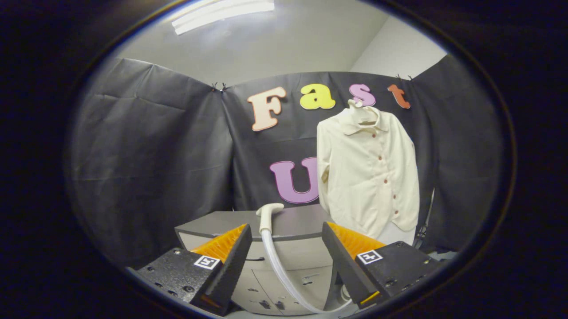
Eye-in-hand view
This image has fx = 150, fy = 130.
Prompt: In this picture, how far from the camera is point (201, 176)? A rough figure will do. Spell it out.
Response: Six hundred ninety-four millimetres.

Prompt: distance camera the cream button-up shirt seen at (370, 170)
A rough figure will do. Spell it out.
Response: Four hundred sixty-one millimetres.

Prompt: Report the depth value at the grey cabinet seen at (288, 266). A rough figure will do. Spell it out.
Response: Three hundred eleven millimetres.

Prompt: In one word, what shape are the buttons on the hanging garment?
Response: Round

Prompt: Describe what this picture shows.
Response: A two-fingered gripper faces a cream shirt on a hanger, a white steamer-like handle with a hose, and colorful letters on a black backdrop.

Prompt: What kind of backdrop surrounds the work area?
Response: The area is surrounded by dark black fabric or sheeting hung like a curtain.

